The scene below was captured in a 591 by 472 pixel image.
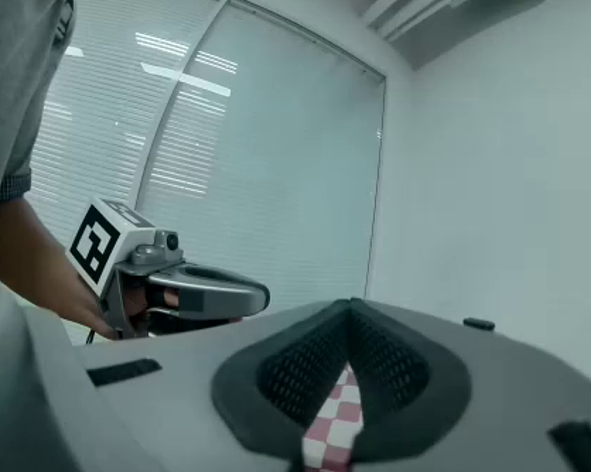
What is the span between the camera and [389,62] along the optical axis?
1.034 meters

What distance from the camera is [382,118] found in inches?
40.81

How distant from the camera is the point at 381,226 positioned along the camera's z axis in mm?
1072

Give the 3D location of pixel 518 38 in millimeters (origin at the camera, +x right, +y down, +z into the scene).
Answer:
(1066, -967, 404)

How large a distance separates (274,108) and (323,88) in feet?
0.956

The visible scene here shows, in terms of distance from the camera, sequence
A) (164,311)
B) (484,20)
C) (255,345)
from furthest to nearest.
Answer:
(484,20) → (164,311) → (255,345)

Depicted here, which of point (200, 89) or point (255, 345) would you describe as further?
point (200, 89)

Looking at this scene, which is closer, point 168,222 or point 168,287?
point 168,287

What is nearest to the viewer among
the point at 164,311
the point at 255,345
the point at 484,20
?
the point at 255,345

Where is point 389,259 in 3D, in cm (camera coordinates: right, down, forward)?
(51.0, 14.1, 110.5)

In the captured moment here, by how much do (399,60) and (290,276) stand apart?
158.0 cm

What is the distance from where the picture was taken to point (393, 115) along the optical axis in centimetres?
106.0

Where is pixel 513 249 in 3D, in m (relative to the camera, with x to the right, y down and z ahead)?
(0.892, 0.097, 0.610)

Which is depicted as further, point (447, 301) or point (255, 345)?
point (447, 301)

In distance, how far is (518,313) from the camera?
1.907 feet

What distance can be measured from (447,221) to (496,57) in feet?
3.167

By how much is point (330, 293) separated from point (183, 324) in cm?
86.7

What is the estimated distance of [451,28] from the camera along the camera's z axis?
2.470 ft

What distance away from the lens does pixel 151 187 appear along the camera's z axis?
0.697 metres

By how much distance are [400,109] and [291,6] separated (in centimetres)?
89.9

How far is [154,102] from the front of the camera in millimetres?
644

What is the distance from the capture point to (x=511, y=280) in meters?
0.621

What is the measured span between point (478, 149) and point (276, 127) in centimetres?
97.9
